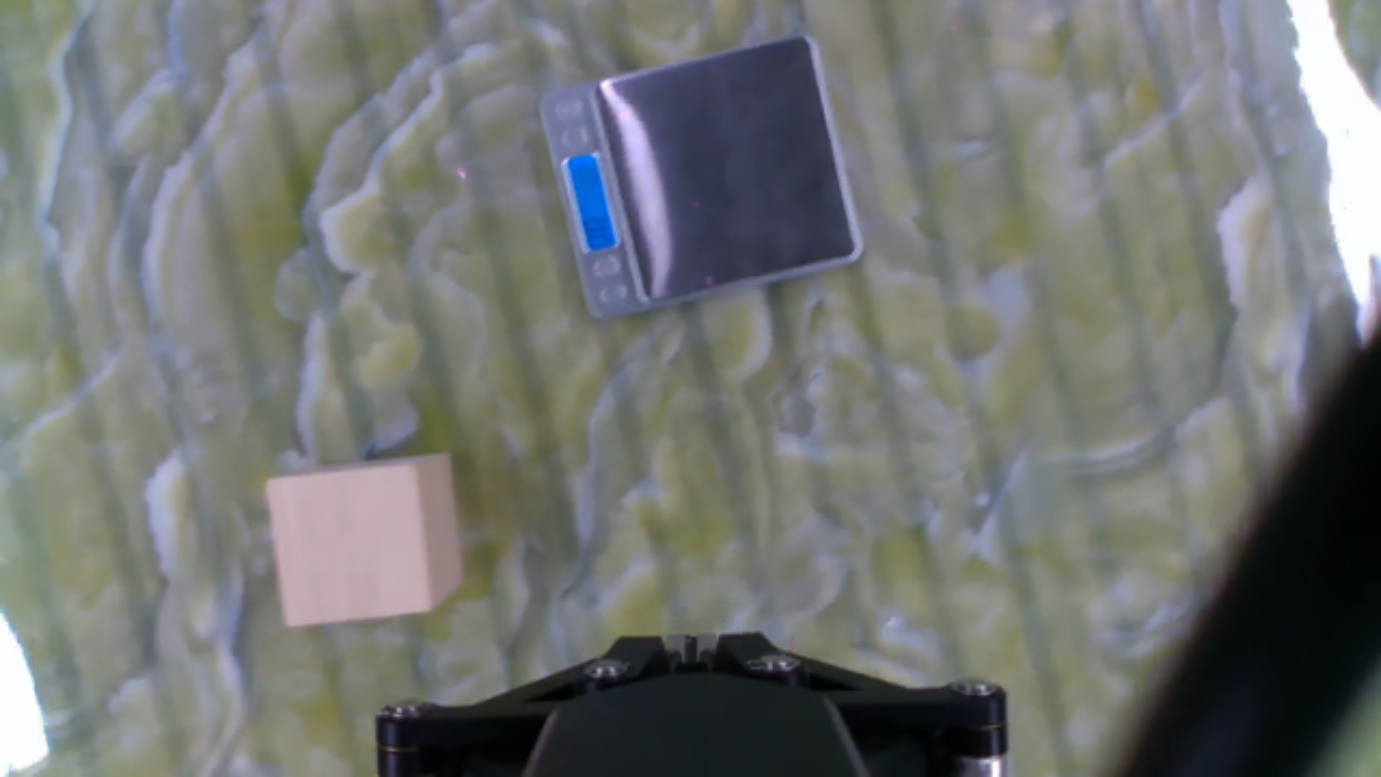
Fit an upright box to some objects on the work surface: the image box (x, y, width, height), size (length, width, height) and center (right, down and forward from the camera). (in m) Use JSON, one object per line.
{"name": "wooden cube", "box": [268, 453, 194, 173], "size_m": [0.065, 0.062, 0.060], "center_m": [-0.135, 0.062, 0.424]}

